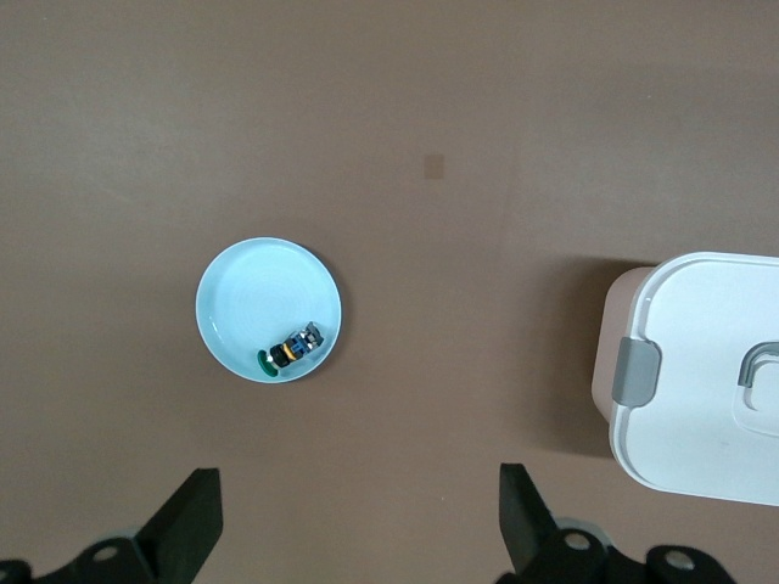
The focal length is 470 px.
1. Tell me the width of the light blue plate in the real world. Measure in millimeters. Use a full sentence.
The real-world width of the light blue plate is close to 185mm.
